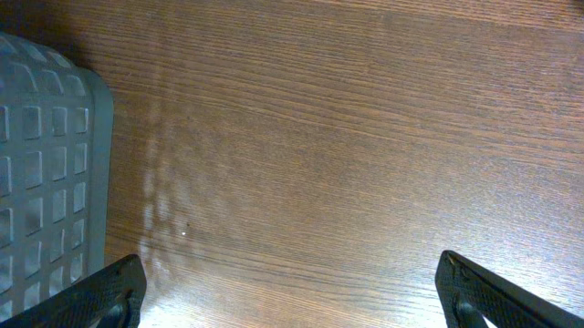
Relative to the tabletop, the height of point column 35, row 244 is 9.5 cm.
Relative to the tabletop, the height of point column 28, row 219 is 10.0 cm.
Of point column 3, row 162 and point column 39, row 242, point column 39, row 242 is lower.
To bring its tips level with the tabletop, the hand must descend 18.9 cm.
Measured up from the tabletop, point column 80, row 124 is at 4.8 cm.
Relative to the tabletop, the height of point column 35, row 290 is 9.6 cm.
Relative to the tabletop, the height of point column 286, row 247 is 0.0 cm.
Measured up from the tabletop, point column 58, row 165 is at 7.2 cm.
